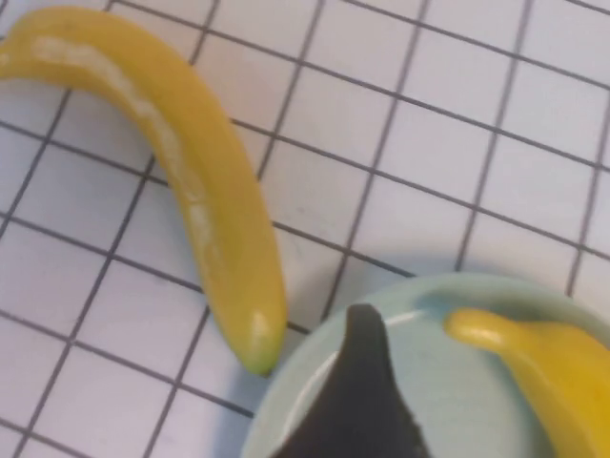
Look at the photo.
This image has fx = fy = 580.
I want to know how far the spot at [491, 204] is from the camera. From where the picture was taken, the spot at [491, 204] is about 28.3 centimetres away.
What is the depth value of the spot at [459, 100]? From where the picture was taken, the spot at [459, 100] is about 30.0 centimetres away.
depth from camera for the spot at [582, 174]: The spot at [582, 174] has a depth from the camera of 29.0 centimetres.
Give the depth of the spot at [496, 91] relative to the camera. The distance from the camera to the spot at [496, 91] comes out to 30.2 centimetres.
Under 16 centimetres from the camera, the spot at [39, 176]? no
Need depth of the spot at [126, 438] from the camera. The spot at [126, 438] appears at a camera distance of 25.3 centimetres.
